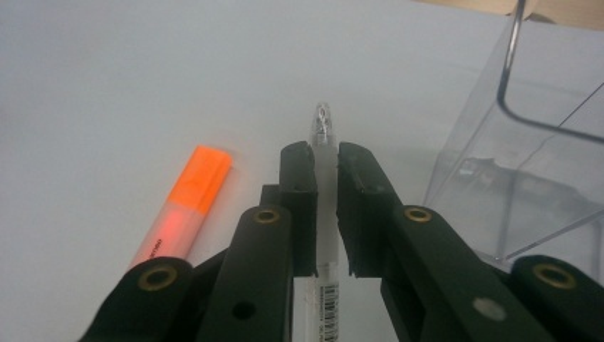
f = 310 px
<question>Can you tell how much farther the camera is from pixel x=17, y=56 than from pixel x=36, y=163?
[a] 0.039 m [b] 0.062 m</question>
<answer>[b]</answer>
<question>Can you tell how much farther the camera is from pixel x=398, y=117 than from pixel x=527, y=322?
[a] 0.160 m [b] 0.236 m</question>
<answer>[a]</answer>
<question>Can you tell how much farther the camera is from pixel x=339, y=109 than from pixel x=597, y=181?
[a] 0.129 m [b] 0.070 m</question>
<answer>[a]</answer>
<question>How far away does pixel x=486, y=161 sit from the point where this was shot?
[a] 0.846 m [b] 0.098 m [c] 0.413 m [d] 0.201 m</question>
<answer>[b]</answer>
